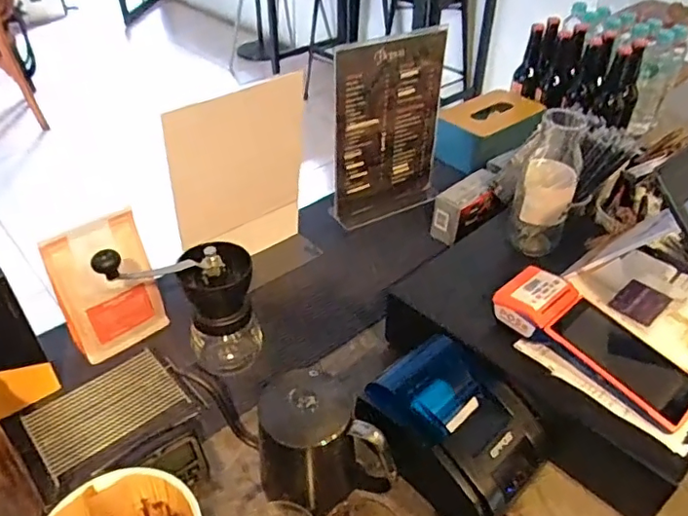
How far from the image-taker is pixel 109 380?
25.30 inches

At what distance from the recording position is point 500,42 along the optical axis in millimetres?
2517

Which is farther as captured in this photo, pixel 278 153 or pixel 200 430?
pixel 278 153

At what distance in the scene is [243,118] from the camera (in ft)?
2.444

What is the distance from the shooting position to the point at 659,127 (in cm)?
118.0

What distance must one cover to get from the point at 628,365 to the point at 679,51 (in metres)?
0.697

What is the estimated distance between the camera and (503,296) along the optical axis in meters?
0.618

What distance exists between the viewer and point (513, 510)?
1.922 feet

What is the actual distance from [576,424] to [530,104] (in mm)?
726

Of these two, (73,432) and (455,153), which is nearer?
(73,432)

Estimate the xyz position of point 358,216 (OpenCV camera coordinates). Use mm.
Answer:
(24, -71, 949)

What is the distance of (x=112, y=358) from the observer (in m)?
0.735

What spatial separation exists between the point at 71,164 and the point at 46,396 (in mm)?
2027

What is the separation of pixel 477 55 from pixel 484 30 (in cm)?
12.1

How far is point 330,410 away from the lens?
522 millimetres

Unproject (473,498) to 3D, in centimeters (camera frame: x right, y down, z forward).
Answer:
(12.4, 23.2, 53.2)

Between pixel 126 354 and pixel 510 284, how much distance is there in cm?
50.6

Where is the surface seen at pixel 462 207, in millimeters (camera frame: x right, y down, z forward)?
(185, -78, 865)

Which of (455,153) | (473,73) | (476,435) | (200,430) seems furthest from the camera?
(473,73)

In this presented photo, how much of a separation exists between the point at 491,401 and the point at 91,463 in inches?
16.82

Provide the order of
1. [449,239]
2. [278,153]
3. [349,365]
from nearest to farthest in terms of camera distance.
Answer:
[349,365], [278,153], [449,239]

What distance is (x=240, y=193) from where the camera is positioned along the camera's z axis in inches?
31.66

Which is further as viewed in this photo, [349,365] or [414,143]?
[414,143]
